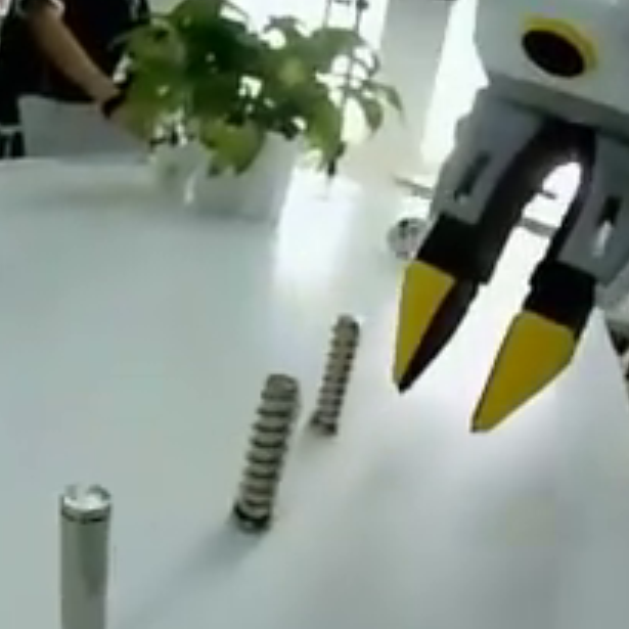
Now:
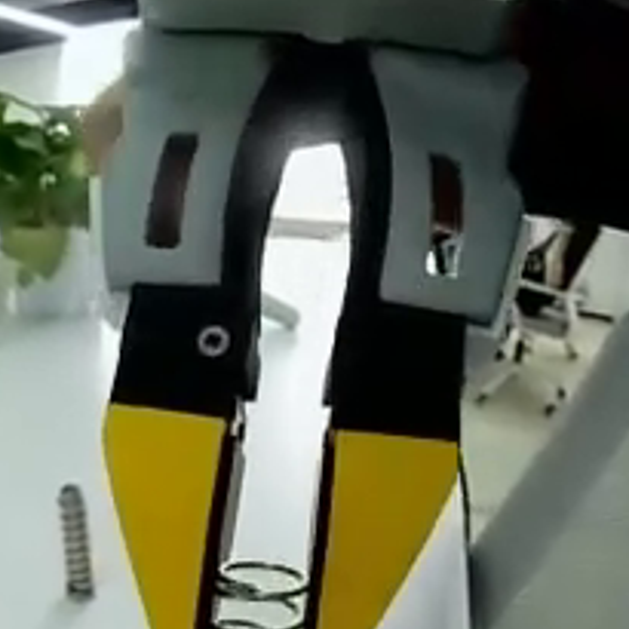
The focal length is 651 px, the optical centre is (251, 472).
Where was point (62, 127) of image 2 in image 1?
[278, 34]
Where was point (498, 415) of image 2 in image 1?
hidden
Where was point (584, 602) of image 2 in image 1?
out of view
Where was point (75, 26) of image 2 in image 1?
out of view
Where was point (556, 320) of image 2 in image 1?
out of view
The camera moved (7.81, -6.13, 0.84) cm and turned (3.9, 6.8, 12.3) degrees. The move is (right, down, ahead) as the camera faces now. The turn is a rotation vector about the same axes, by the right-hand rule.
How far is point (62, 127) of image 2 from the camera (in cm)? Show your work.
Same point in image 1: (278, 34)
Lens distortion: too large to triangulate
Depth by eye ≈ 74.3 cm
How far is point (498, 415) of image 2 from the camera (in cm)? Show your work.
Same point in image 1: hidden, so can't triangulate
Depth by eye ≈ 285.1 cm
